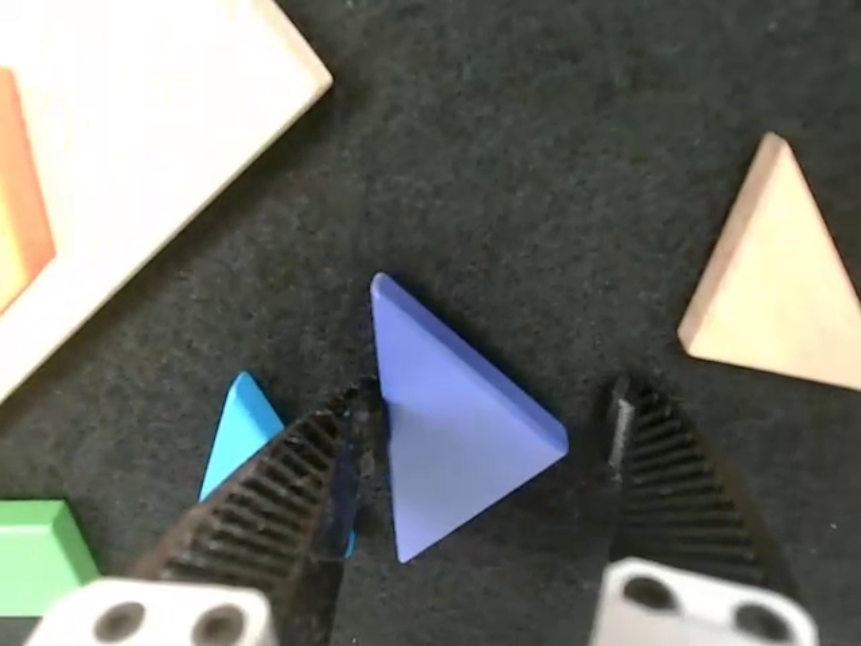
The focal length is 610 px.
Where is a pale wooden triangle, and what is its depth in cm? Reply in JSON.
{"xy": [775, 271], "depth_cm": 9.8}
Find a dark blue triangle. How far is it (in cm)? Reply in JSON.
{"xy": [451, 424], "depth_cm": 11.7}
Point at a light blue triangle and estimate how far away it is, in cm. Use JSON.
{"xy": [242, 424], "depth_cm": 12.1}
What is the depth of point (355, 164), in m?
0.102
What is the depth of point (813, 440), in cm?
12.4
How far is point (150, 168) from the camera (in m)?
0.101
